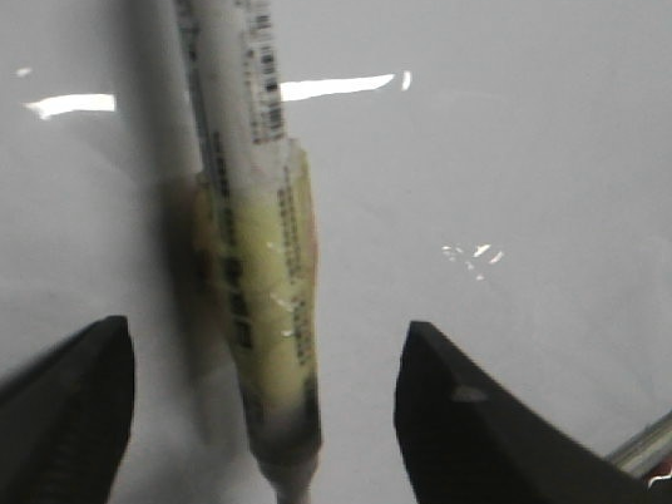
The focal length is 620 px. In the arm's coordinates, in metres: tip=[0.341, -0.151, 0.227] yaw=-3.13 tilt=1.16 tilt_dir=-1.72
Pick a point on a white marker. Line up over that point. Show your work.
White marker: at (255, 231)
Where the gripper would land: (264, 368)
Offset right in the image ≈ -0.011 m
Offset up in the image ≈ 0.014 m
Image right, in the arm's axes = (cos(yaw), sin(yaw)) = (cos(-3.13), sin(-3.13)) = (-1.000, -0.012)
Image up, in the arm's axes = (-sin(yaw), cos(yaw)) = (0.012, -1.000)
Move = offset right * image right + offset up * image up = -0.011 * (-1.000, -0.012) + 0.014 * (0.012, -1.000) = (0.011, -0.014) m
Target = tip + move = (0.341, -0.151) + (0.011, -0.014) = (0.352, -0.165) m
Distance to move = sqrt(0.011^2 + (-0.014)^2) = 0.018 m
Lined up before the move (within 0.02 m)? 0.018 < 0.02, so yes
